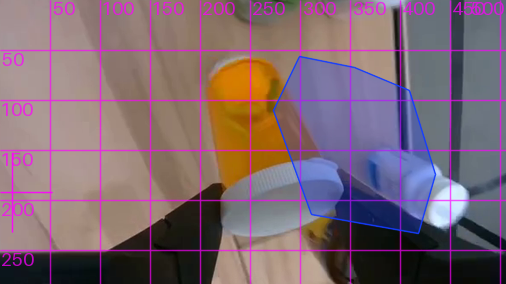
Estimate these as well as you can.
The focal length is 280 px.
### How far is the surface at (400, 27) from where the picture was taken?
Approx. 26.6 centimetres.

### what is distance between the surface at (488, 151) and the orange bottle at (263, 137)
Approx. 166.3 centimetres.

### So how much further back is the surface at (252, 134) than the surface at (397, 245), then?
Approx. 4.2 centimetres.

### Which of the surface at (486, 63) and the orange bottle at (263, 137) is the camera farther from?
The surface at (486, 63).

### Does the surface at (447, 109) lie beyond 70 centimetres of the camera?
Yes.

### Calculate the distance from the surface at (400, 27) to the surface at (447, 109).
Approx. 112.7 centimetres.

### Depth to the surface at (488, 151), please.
Approx. 131.0 centimetres.

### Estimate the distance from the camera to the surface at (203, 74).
Approx. 22.5 centimetres.

